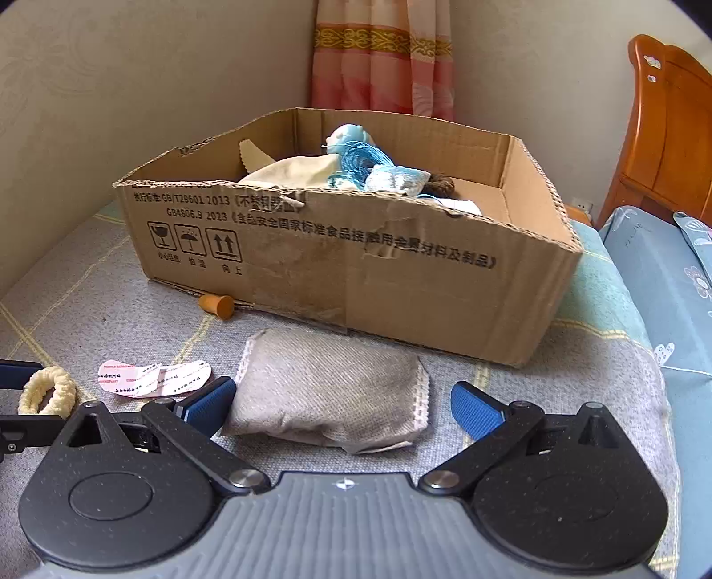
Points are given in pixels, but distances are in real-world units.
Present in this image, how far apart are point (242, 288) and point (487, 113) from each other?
1.085 metres

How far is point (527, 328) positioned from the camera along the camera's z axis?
0.441ft

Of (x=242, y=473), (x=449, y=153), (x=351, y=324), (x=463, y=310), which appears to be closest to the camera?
(x=242, y=473)

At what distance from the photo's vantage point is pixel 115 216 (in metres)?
0.289

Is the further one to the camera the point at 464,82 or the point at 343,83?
the point at 464,82

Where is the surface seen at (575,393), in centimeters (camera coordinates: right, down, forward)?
(12.6, 4.8, 14.5)

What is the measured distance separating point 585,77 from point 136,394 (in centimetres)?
128.7

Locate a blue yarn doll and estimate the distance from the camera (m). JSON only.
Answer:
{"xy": [352, 156], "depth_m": 0.286}

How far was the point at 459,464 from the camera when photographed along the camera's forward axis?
0.060 metres

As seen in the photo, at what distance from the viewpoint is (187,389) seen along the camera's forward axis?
5.76 inches

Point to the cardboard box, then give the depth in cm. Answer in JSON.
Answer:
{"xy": [401, 285], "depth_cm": 14.3}

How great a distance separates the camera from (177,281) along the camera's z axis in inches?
7.71

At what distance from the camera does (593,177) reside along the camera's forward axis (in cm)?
86.0

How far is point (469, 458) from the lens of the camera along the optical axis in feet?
0.204

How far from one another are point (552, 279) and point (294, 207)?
0.109 meters

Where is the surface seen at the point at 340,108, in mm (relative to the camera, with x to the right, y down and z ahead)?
(-12, -469, 688)

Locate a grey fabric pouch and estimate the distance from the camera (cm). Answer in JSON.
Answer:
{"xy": [329, 392], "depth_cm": 12.5}

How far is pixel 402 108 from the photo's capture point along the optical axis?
66.9 centimetres

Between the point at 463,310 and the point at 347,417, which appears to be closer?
the point at 347,417

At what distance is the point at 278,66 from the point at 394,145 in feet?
1.443
